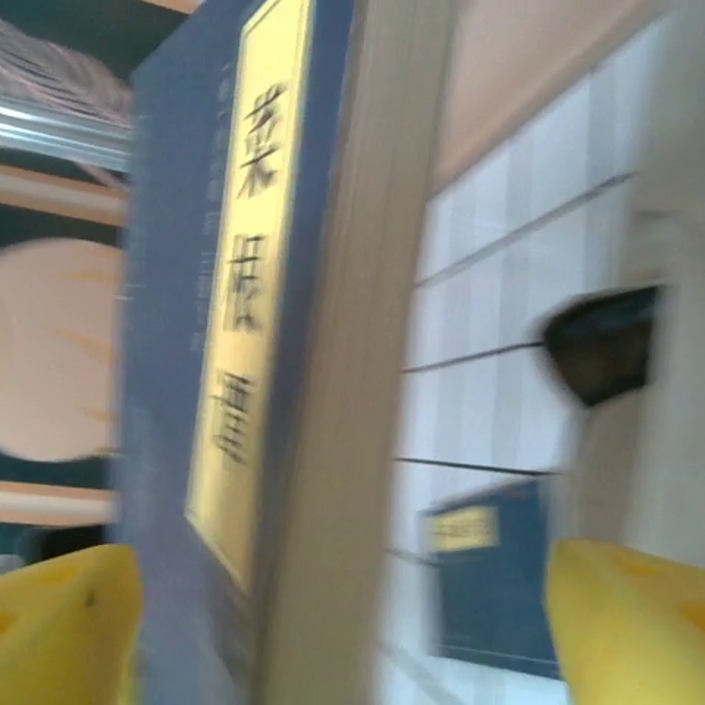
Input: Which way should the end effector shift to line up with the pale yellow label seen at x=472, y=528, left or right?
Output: right
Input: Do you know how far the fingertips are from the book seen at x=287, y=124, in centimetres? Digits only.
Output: 6.9
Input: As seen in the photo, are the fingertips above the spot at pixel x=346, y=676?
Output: yes
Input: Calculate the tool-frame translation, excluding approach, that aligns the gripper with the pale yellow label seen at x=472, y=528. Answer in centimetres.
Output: right 11.4, down 26.5
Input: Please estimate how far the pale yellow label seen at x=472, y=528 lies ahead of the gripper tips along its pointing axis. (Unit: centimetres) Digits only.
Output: 29.7
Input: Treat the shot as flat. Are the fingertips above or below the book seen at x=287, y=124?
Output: below
